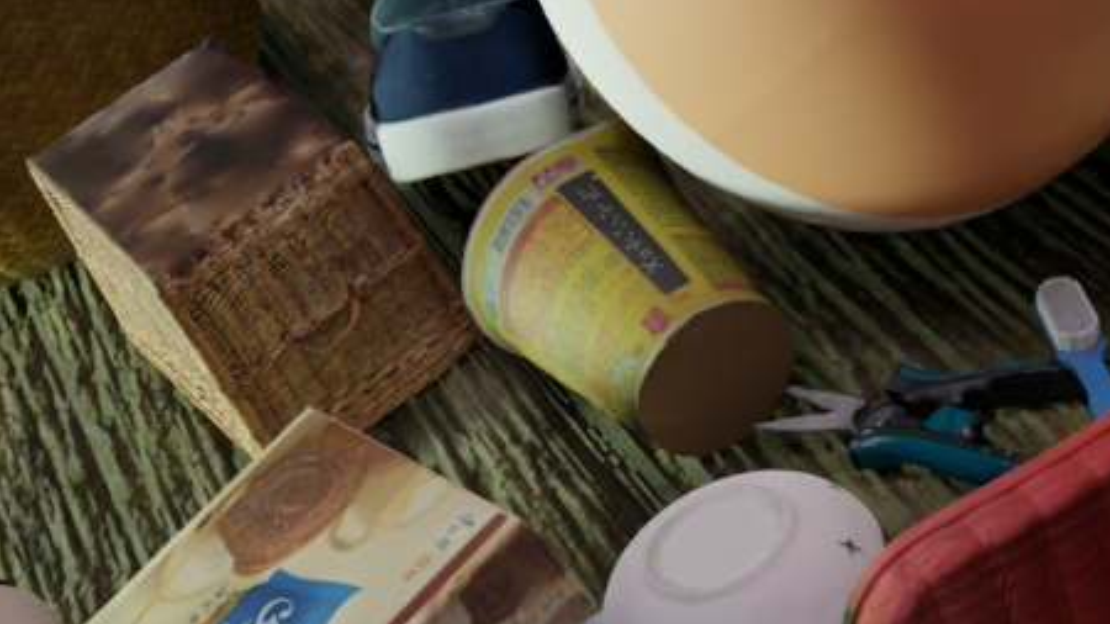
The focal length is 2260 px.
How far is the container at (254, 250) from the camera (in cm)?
99.9
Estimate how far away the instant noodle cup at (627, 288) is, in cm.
87.1
